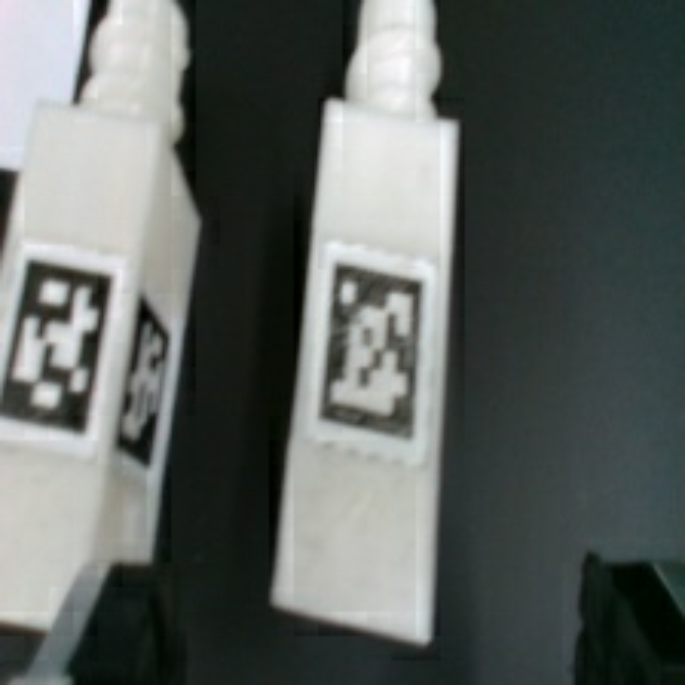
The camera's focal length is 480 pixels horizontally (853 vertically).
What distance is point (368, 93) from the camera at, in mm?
I'd say 122 millimeters.
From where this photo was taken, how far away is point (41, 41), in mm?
Approximately 148 millimeters.
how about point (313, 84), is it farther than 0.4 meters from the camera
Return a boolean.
False
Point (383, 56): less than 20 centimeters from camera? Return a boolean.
True
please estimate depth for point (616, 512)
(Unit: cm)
Roughly 12.5 centimeters from the viewpoint.
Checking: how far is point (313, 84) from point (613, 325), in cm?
About 9.4 centimeters.
